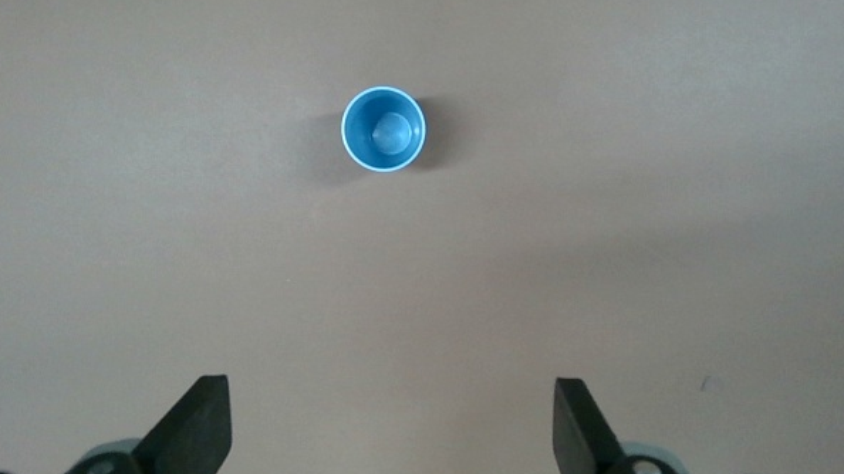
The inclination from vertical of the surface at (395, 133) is 77°.
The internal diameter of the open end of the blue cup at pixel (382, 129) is 7.0cm.
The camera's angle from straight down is 8°.
